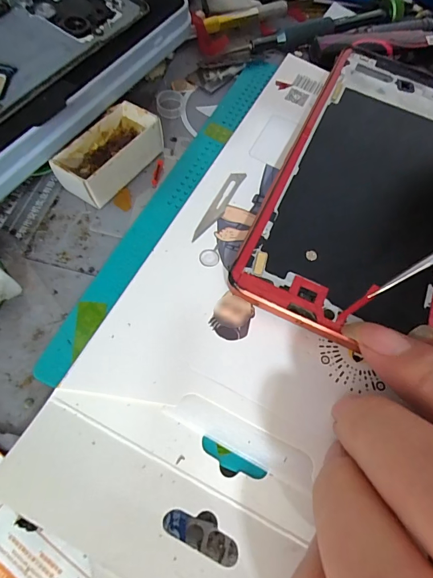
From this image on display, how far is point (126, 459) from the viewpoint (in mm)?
104

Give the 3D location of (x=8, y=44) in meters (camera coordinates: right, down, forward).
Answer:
(-0.090, -0.106, 0.150)

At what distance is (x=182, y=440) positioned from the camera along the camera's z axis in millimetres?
109

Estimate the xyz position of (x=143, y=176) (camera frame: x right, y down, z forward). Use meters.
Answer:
(-0.034, -0.053, 0.163)

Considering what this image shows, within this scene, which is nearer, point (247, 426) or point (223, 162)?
point (247, 426)

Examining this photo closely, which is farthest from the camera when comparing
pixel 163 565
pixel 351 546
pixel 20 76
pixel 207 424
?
pixel 20 76

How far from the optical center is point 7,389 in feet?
0.39

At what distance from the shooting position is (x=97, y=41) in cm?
15.5

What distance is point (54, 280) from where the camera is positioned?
137 millimetres

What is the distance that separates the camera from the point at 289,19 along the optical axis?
0.22 meters

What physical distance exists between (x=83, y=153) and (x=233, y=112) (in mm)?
78

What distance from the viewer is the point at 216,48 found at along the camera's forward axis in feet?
0.67

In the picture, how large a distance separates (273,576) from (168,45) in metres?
0.21

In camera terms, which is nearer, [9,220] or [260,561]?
[260,561]

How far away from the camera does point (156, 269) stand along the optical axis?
132 millimetres

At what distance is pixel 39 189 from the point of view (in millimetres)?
156

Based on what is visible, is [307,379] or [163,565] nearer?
[163,565]

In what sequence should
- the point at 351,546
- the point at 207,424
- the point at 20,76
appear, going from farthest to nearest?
the point at 20,76 > the point at 207,424 > the point at 351,546

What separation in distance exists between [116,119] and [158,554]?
0.17 m

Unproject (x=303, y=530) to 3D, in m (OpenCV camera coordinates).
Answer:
(0.025, 0.070, 0.100)

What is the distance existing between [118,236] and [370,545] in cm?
13.0

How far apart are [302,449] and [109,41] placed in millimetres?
186

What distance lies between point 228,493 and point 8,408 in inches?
3.05
